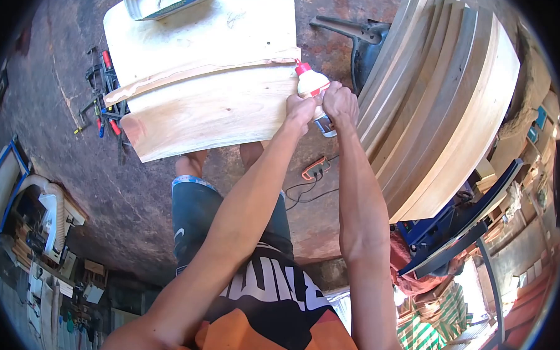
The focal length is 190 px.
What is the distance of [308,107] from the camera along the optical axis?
1.222 ft

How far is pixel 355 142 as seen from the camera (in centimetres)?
33.6

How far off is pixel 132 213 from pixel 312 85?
1.75 m

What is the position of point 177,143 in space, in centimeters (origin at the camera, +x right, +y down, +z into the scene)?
(-30.1, -9.7, 51.0)

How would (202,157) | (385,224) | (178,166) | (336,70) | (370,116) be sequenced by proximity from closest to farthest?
(385,224)
(370,116)
(178,166)
(202,157)
(336,70)

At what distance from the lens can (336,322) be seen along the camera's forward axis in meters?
0.19

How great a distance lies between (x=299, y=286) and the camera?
9.79 inches

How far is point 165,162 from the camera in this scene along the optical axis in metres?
1.06

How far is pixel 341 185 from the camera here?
32.4cm

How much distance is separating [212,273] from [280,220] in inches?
13.42

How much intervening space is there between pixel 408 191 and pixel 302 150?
2.879 feet

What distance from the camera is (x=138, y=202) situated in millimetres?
1261

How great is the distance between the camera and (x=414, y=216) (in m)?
0.42

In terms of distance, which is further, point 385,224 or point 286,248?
point 286,248

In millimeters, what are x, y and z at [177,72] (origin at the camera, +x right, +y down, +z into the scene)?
(-241, -249, 367)

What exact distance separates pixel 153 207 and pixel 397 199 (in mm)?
1624

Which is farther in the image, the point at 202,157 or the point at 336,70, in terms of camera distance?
the point at 336,70

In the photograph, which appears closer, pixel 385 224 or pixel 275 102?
pixel 385 224

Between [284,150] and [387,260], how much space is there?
25.2cm

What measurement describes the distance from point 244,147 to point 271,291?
1.961 ft

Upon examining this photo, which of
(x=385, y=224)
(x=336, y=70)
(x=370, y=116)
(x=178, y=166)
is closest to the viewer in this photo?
(x=385, y=224)

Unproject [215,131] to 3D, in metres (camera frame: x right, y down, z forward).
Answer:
(-0.177, -0.123, 0.508)

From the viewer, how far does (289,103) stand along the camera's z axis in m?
0.40
